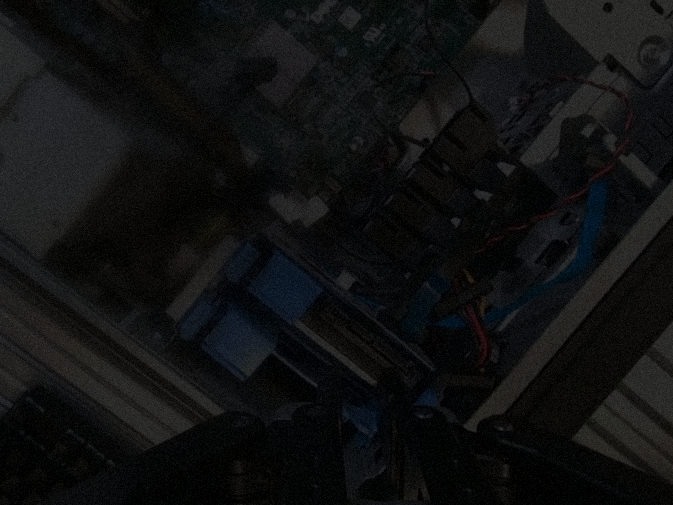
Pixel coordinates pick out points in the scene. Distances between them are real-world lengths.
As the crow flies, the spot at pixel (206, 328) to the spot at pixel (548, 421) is 16 cm.
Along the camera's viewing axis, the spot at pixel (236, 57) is 32 cm out.
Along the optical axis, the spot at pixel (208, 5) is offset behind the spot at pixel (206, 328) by 10 cm.
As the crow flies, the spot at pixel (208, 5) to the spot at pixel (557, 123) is 24 cm.
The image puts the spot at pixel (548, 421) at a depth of 20 cm.
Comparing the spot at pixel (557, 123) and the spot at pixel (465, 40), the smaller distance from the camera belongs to the spot at pixel (557, 123).
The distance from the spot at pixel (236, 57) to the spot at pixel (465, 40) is 17 cm.
